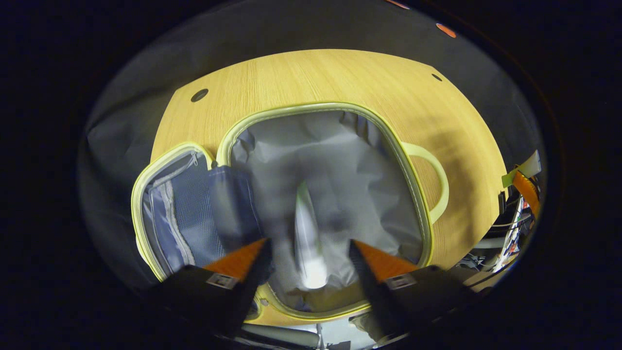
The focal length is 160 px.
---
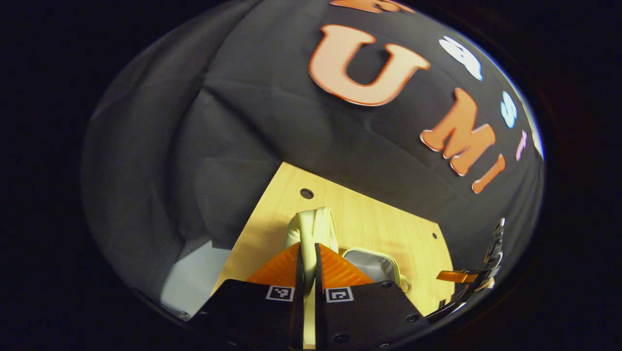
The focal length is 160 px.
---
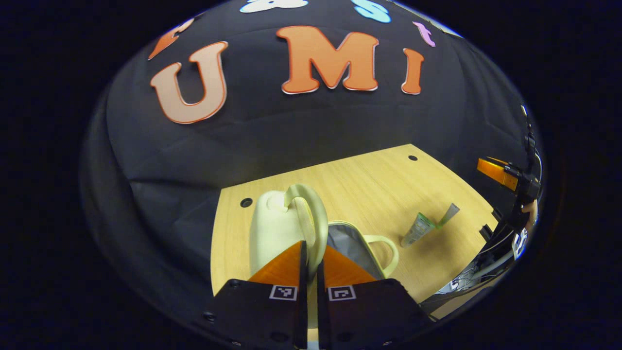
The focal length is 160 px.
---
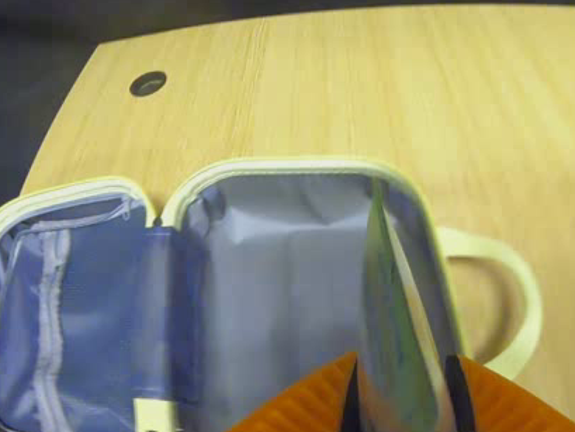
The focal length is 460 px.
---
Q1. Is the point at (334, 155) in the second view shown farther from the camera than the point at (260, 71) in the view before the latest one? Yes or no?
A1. Yes

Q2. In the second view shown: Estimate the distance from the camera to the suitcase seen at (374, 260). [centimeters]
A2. About 38.9cm

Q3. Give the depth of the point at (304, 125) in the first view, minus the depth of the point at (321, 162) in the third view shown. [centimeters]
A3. -52.7cm

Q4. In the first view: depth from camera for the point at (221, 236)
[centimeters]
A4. About 14.2cm

